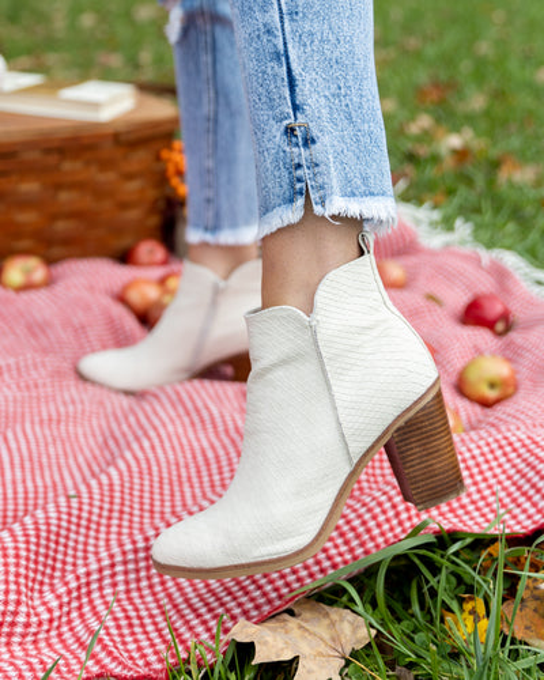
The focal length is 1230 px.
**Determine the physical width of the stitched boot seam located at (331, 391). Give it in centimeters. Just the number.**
0.3

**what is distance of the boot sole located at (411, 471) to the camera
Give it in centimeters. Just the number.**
94.4

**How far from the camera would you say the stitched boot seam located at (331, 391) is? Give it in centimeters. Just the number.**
91.7

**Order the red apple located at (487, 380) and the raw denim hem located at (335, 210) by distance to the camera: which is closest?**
raw denim hem

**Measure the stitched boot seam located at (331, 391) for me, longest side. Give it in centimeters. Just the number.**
11.5

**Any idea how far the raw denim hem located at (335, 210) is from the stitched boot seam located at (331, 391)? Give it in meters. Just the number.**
0.137

